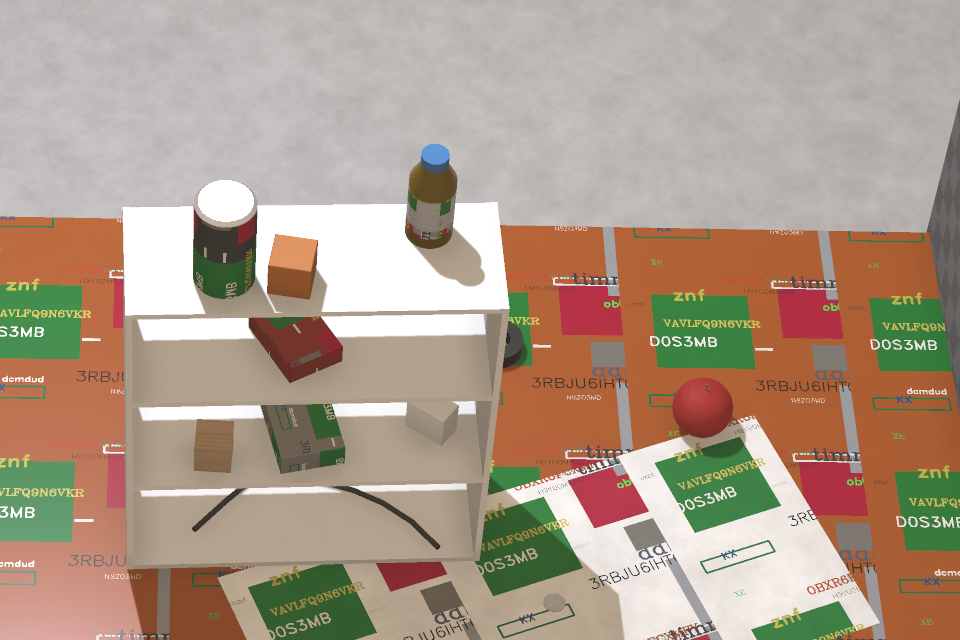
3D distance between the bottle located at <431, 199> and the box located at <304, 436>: 0.4 m
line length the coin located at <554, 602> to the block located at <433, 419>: 0.3 m
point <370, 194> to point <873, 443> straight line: 1.4 m
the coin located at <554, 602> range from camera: 4.1 m
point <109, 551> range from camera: 4.1 m
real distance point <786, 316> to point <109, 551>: 0.9 m
